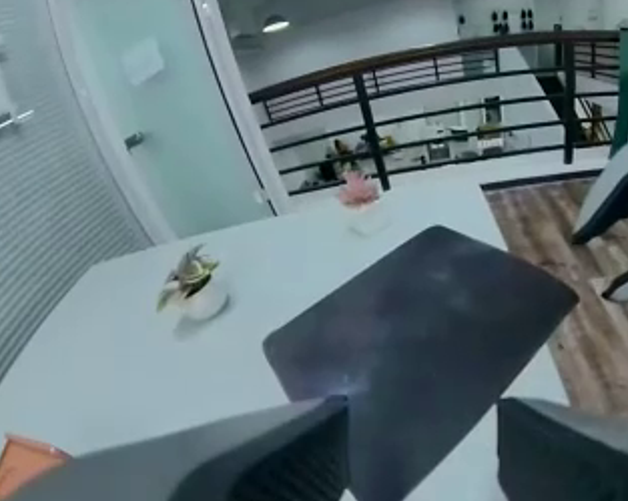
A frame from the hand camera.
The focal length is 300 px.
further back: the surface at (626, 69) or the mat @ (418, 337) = The surface at (626, 69).
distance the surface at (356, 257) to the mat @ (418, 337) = 158 mm.
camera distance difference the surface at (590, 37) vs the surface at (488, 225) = 754 mm.
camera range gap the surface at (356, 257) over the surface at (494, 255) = 101 mm.
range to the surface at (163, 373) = 356 mm.
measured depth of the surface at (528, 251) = 1200 mm.
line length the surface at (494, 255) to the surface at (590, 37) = 2092 mm.
